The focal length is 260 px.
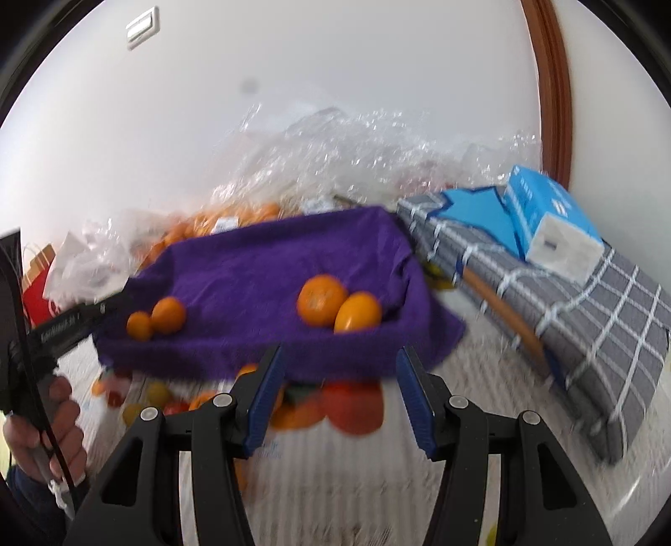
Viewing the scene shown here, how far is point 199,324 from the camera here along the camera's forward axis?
0.238m

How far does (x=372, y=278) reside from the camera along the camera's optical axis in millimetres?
253

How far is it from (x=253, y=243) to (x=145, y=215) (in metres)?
0.230

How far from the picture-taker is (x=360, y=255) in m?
0.286

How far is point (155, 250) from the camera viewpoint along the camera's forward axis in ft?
1.167

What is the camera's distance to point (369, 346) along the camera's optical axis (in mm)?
162

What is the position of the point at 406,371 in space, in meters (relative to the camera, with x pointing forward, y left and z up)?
(0.093, -0.025, -0.032)

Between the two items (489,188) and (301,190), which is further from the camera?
(301,190)

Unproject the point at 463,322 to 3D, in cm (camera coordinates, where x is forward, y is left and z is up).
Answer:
(19.0, -9.8, -2.9)

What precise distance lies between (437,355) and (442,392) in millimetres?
101

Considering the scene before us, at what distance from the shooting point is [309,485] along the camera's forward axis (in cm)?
11.9

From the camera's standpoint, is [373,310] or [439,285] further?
[439,285]

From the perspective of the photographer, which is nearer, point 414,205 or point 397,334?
point 397,334

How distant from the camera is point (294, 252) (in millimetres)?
315

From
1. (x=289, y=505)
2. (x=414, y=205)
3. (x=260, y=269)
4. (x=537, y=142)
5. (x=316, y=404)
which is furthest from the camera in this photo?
(x=537, y=142)

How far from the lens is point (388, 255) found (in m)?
0.245

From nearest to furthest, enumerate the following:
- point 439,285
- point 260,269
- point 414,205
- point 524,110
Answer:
point 439,285 → point 414,205 → point 260,269 → point 524,110

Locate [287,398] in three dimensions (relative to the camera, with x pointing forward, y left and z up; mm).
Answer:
(170, 38, -80)

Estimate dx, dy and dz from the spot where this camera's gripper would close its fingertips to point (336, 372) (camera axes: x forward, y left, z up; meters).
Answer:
(0.039, 0.004, -0.022)

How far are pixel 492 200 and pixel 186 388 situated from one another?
0.401 metres

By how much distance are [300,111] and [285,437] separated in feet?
1.496

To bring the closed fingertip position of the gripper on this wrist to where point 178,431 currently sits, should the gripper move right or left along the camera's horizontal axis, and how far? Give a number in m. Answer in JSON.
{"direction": "left", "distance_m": 0.050}

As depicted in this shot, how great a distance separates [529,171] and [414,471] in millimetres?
345

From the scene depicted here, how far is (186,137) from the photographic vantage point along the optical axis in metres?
0.375

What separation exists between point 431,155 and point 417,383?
390 mm

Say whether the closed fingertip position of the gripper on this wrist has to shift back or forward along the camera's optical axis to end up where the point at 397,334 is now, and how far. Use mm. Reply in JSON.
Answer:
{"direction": "forward", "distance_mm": 30}

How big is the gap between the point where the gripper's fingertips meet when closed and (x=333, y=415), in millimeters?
56
